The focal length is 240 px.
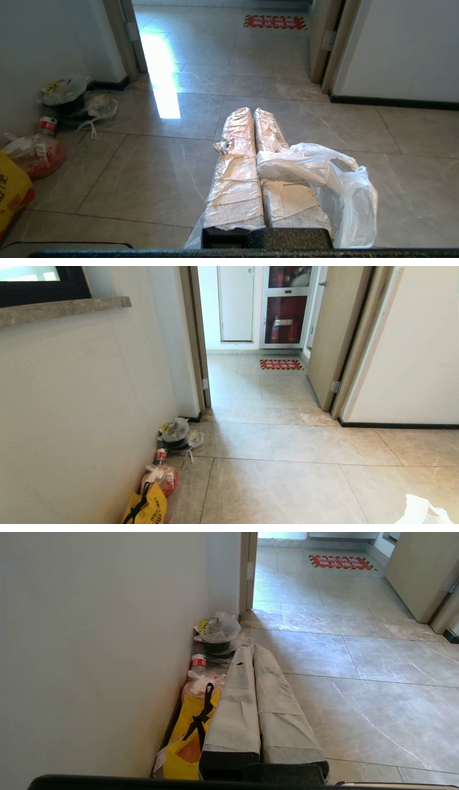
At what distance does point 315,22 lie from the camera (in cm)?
166.3

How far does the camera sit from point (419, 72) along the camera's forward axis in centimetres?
115.2

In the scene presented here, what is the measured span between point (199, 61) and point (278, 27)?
1.038m

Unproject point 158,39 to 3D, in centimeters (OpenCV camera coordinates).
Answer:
(-62.4, -77.4, 205.1)

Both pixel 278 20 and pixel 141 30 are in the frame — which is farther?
pixel 278 20

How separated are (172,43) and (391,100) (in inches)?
65.10

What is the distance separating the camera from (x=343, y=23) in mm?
1148

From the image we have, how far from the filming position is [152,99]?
1.347m

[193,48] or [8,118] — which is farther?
[193,48]

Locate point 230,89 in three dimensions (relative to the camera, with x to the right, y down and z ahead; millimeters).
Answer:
(6, -232, 1416)

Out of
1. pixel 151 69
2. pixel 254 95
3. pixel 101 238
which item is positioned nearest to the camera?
pixel 101 238

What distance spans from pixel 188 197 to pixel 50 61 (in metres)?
0.928

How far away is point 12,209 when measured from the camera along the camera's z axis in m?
0.755

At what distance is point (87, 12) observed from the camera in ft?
3.785

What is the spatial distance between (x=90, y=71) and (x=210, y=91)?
2.315 ft

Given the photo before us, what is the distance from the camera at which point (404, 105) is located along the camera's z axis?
1.273 m

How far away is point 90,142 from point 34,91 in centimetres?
32.1

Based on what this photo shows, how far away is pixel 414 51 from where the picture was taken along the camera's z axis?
1.091m

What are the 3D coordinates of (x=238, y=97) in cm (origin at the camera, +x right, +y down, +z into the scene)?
(5.0, -18.1, 136.0)

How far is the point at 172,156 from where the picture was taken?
101.5cm

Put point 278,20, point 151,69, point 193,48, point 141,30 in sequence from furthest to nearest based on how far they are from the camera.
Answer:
point 278,20
point 141,30
point 193,48
point 151,69

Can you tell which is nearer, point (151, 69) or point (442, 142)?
point (442, 142)

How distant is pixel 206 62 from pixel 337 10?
892mm
